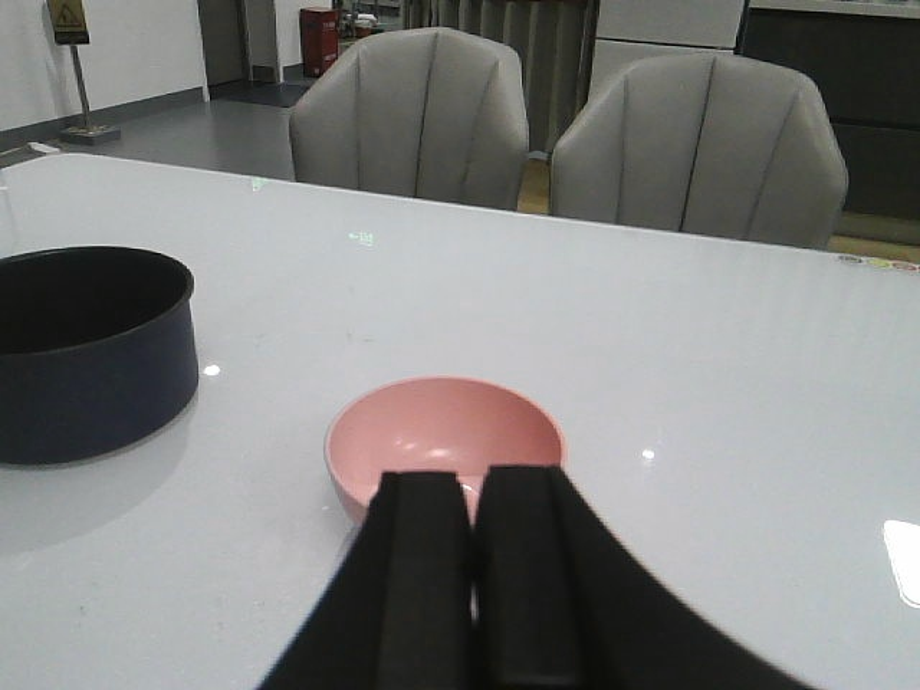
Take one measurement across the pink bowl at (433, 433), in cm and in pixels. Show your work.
Actual size ≈ 13.3 cm
Opposite edges: (325, 449), (562, 446)
Apparent size = √((562 − 325)² + (449 − 446)²) = 237 px
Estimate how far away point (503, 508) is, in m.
0.106
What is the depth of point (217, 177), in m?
1.028
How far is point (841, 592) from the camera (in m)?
0.379
